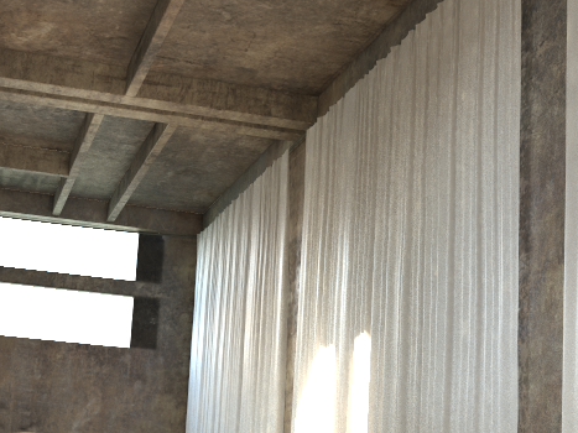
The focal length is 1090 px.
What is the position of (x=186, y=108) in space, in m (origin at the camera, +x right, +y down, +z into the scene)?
(-1.88, -1.97, 19.91)

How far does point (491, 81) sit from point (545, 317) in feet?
10.4

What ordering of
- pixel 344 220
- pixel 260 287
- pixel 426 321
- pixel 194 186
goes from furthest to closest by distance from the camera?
pixel 194 186, pixel 260 287, pixel 344 220, pixel 426 321

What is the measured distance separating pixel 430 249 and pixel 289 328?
643cm

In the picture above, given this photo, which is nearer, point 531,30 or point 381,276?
point 531,30

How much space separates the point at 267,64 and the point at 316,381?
558 centimetres

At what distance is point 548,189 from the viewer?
40.0 feet

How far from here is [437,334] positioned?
13874mm

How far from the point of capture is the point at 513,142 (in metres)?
12.8

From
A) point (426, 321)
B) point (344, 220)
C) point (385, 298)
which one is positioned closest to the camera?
point (426, 321)

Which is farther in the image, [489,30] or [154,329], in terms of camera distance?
[154,329]

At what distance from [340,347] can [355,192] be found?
246 centimetres

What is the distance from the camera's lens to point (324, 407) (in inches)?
690

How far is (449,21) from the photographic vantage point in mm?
14900

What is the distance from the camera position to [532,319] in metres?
12.1

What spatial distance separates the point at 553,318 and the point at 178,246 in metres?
18.2

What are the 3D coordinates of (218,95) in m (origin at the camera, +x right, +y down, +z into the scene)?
(-1.30, -2.19, 19.98)

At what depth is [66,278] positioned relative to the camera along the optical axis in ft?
91.2

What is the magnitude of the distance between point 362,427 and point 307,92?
7108 millimetres

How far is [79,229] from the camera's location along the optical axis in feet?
186

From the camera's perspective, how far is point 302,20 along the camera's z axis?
17511 millimetres

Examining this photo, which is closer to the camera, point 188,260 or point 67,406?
point 67,406

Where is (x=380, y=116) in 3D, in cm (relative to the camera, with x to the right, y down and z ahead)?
(137, -150, 1685)
